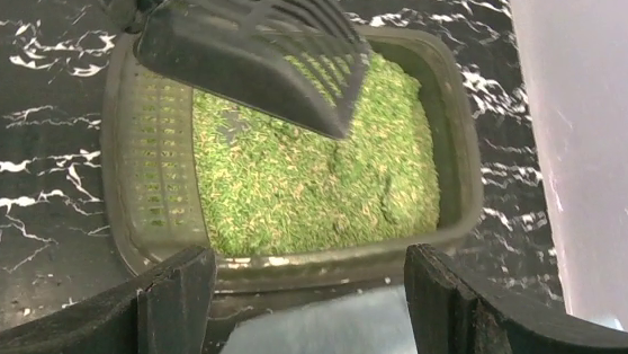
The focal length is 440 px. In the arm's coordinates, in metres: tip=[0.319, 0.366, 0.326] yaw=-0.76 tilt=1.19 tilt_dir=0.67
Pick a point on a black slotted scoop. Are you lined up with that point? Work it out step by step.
Black slotted scoop: at (247, 34)
Going straight down, the gripper lands at: (199, 299)
Error right in the picture ≈ -0.014 m (as if seen from straight overhead; perspective puts the point's pixel right of the landing spot)
Error up in the picture ≈ 0.098 m
Picture right, in the arm's axes = (cos(yaw), sin(yaw)) = (cos(-0.76), sin(-0.76)) = (0.725, -0.689)
Picture up, in the arm's axes = (-sin(yaw), cos(yaw)) = (0.689, 0.725)
Move = error right * picture right + error up * picture up = -0.014 * (0.725, -0.689) + 0.098 * (0.689, 0.725) = (0.057, 0.081) m
Goal = tip + move = (0.319, 0.366) + (0.057, 0.081) = (0.376, 0.447) m
Length of the move = sqrt(0.057^2 + 0.081^2) = 0.099 m
Lined up (within 0.02 m)? 0.099 >= 0.02, so no
